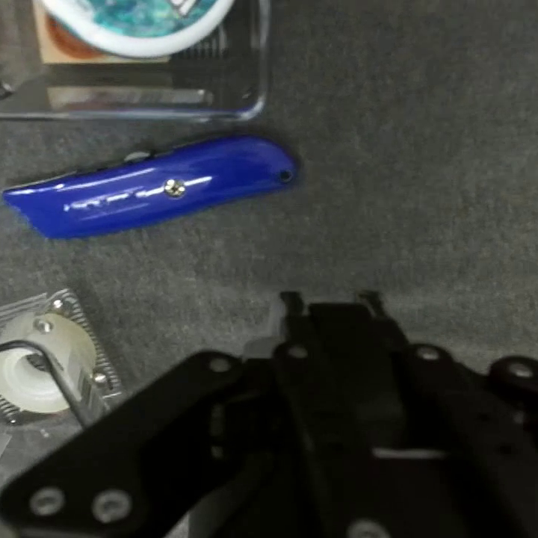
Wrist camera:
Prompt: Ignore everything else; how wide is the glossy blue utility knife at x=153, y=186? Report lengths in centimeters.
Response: roughly 3 cm

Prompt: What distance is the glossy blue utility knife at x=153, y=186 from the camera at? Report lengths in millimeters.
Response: Estimated at 259 mm.

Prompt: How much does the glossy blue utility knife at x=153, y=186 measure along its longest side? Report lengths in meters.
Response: Probably 0.13 m.

